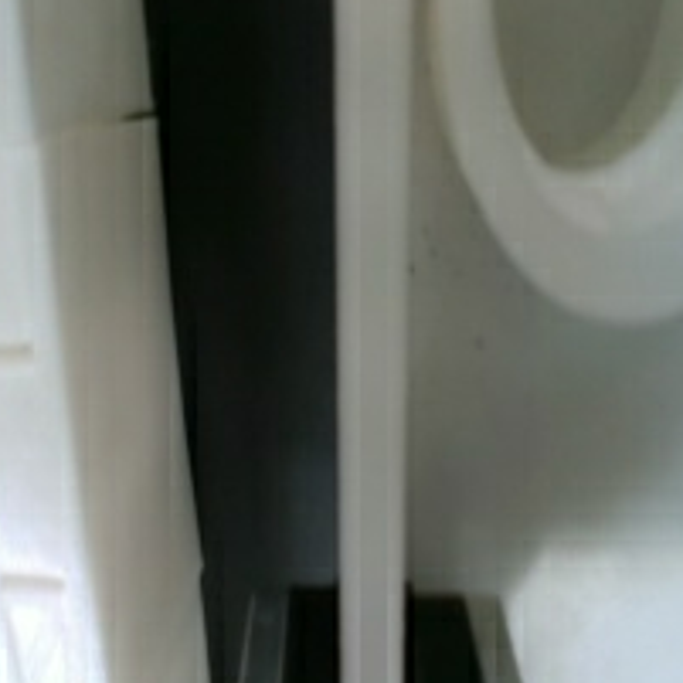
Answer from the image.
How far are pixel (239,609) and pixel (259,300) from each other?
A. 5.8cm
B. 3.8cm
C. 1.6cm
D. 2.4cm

B

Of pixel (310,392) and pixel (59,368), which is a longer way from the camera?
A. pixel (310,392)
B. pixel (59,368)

A

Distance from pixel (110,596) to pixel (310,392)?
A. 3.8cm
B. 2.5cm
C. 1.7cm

A

